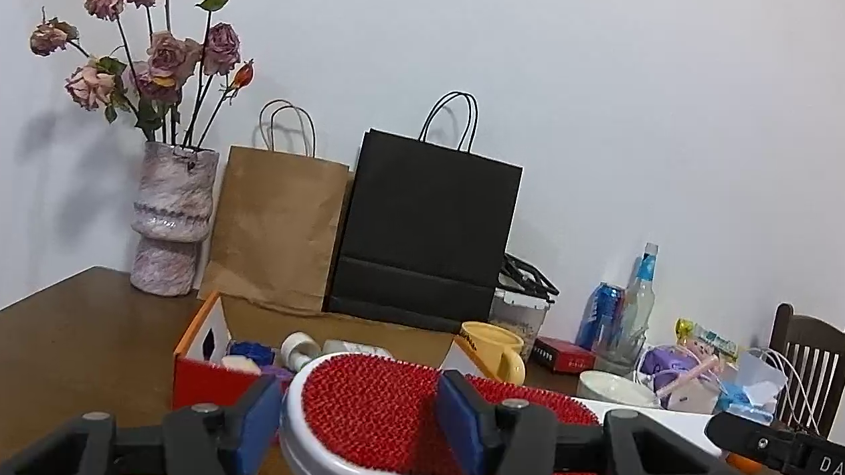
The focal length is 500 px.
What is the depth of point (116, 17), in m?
0.643
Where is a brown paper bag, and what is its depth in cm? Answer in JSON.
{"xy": [282, 204], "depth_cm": 79.7}
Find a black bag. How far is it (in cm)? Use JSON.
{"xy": [430, 213], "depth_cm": 76.2}
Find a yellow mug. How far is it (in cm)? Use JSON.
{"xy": [497, 346], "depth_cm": 66.2}
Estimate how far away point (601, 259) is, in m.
0.902
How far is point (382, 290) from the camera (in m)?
0.776
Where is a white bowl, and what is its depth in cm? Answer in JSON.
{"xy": [593, 385], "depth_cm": 59.4}
